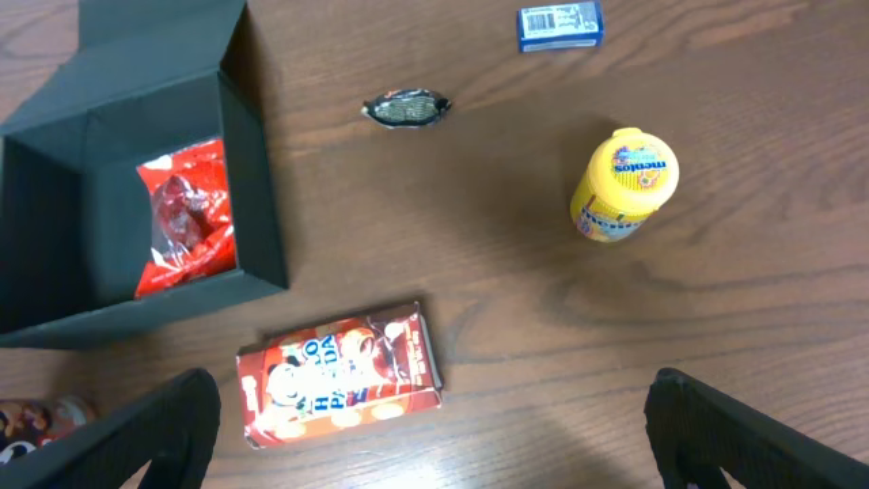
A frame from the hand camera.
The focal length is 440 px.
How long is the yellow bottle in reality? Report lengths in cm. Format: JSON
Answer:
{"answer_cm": 9.3}
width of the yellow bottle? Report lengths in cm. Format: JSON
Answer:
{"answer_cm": 5.4}
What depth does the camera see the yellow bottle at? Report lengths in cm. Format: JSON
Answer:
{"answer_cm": 28.5}
